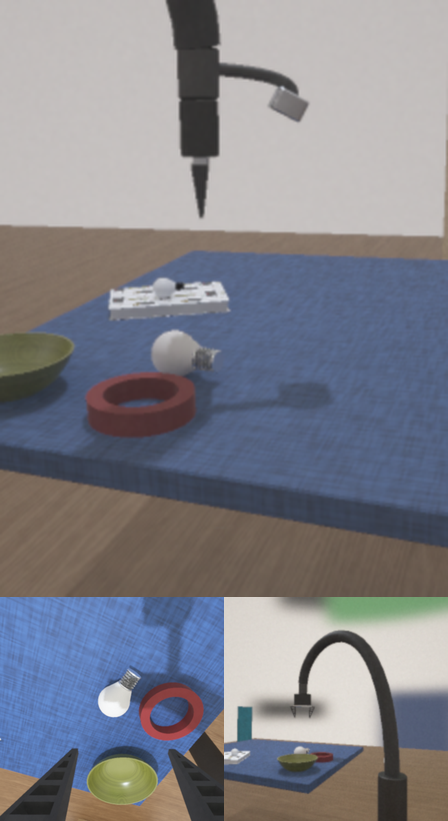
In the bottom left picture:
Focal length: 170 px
* **L/R of the roll of tape w.r.t. gripper:** right
* **the bulb @ (x=118, y=695) vs the bowl gripper proximity:** bulb
* **TCP advance needed to reach the roll of tape (centimeters):** 17.4
